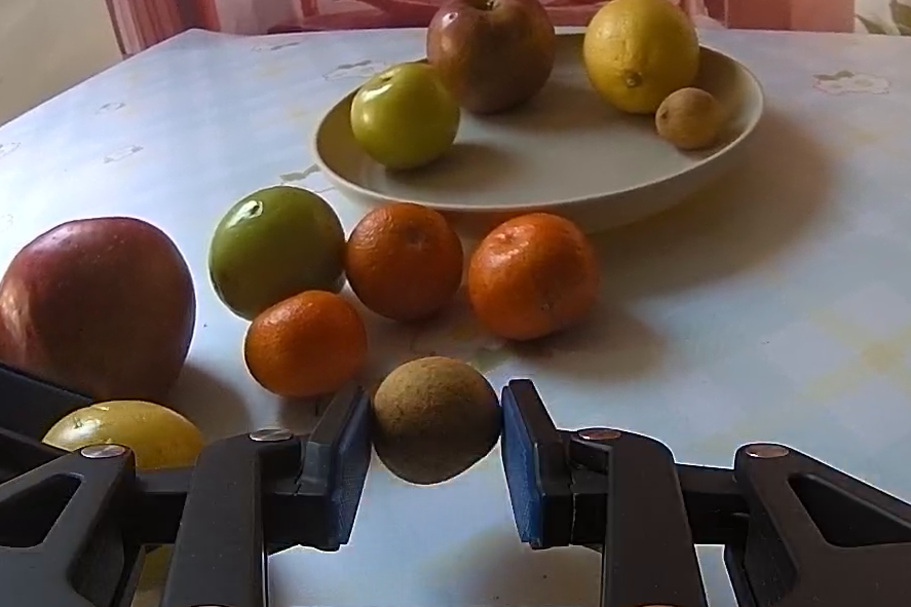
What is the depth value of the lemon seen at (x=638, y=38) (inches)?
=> I'd say 12.7 inches.
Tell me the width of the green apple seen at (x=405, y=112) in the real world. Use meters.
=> Approximately 0.044 meters.
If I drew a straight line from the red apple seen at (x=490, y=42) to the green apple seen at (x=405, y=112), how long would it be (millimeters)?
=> approx 62 millimeters
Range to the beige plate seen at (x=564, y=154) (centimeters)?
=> Close to 32.8 centimeters.
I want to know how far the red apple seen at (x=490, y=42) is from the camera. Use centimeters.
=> That's 35.1 centimeters.
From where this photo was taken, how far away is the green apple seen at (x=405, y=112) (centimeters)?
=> 31.9 centimeters.
